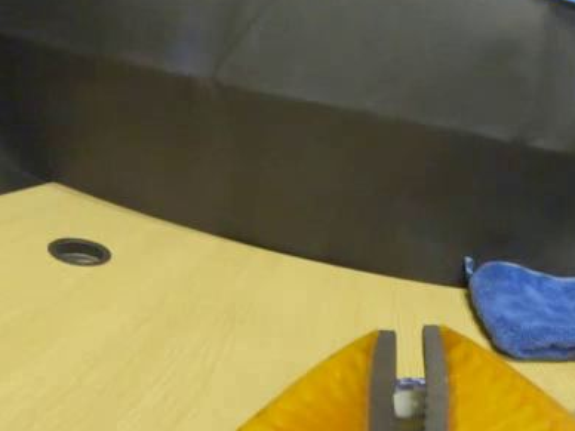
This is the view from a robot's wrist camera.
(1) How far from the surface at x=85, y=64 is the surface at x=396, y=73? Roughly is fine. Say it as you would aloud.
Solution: thirty-five centimetres
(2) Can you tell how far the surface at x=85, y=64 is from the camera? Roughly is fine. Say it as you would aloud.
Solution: forty-eight centimetres
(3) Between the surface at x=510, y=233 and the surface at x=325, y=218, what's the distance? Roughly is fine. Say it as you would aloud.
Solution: twenty-one centimetres
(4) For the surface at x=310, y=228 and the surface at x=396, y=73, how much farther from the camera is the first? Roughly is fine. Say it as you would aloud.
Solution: seven centimetres
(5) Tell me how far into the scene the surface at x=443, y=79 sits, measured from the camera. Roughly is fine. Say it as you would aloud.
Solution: forty-five centimetres
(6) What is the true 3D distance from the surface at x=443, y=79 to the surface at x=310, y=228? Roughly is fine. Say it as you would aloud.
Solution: twenty-three centimetres
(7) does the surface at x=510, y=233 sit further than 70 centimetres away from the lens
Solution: no
